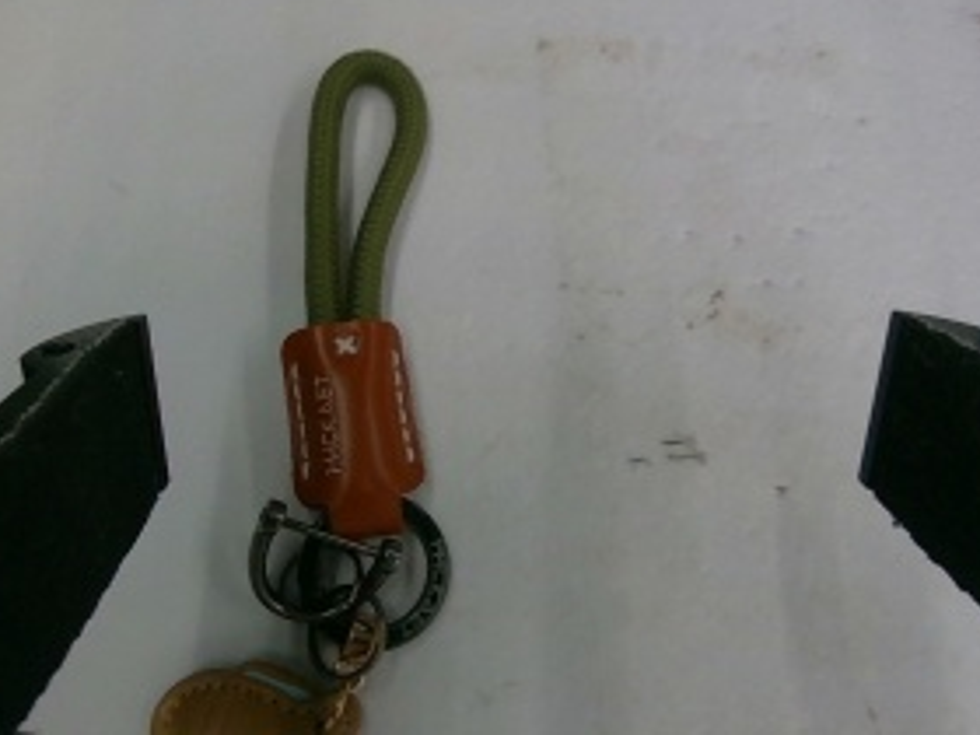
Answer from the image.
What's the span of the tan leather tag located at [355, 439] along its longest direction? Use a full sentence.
The estimate for the length of the tan leather tag located at [355, 439] is 1.6 inches.
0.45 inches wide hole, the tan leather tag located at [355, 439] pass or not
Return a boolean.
False
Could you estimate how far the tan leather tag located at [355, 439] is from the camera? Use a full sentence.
The z-distance from the camera to the tan leather tag located at [355, 439] is 5.5 inches.
